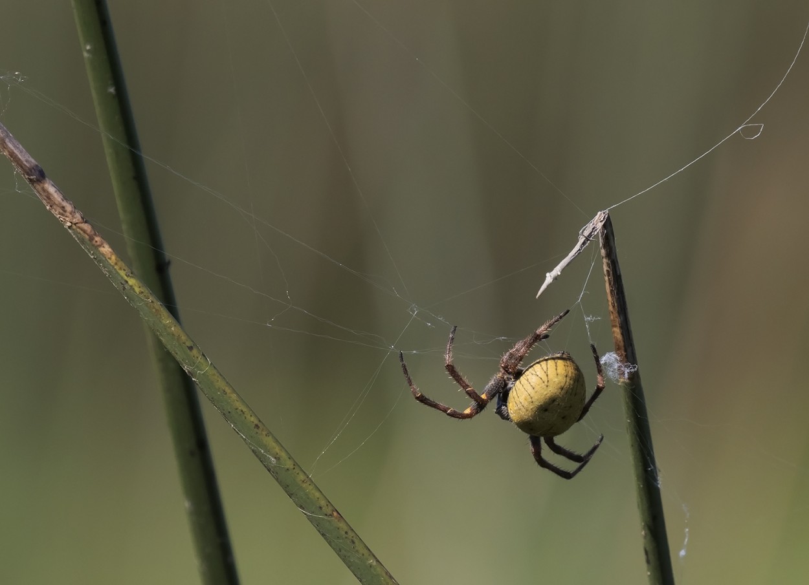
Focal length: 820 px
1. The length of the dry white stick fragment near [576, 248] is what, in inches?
0.5 in
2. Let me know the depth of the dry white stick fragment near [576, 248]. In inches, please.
3.6 in
